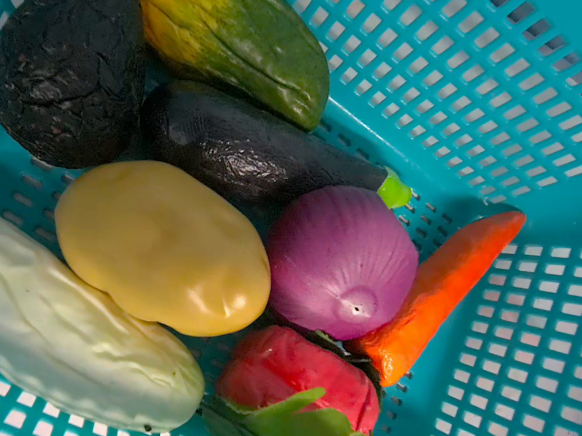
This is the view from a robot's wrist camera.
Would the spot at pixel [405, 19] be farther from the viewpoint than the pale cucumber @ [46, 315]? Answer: yes
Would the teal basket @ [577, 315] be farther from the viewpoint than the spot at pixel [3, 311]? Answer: yes
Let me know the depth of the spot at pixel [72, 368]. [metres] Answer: 0.127 metres
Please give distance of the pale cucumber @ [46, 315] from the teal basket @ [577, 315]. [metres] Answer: 0.270 metres
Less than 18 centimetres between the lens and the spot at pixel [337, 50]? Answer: no
